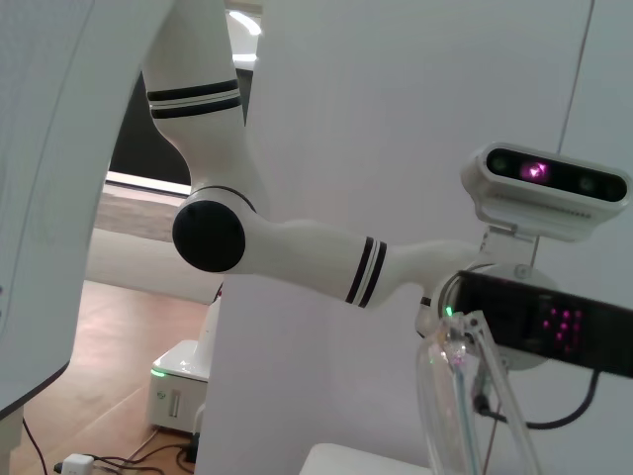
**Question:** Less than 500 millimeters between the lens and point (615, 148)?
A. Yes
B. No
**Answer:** B

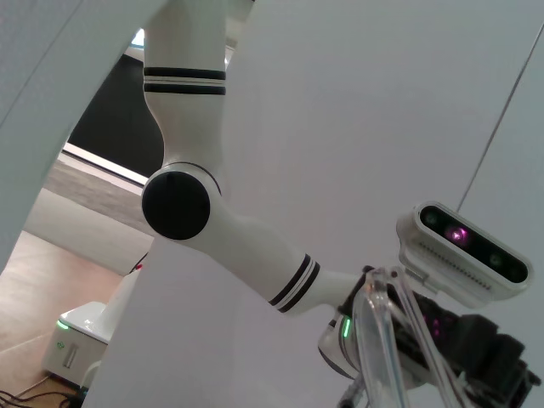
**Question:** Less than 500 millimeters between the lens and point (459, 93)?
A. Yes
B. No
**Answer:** B

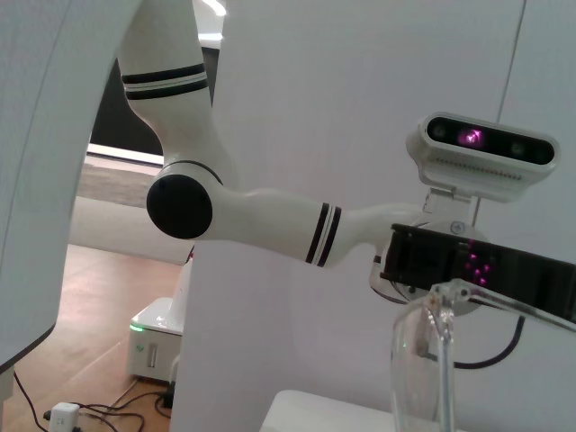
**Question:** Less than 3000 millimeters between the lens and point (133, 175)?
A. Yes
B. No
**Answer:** B

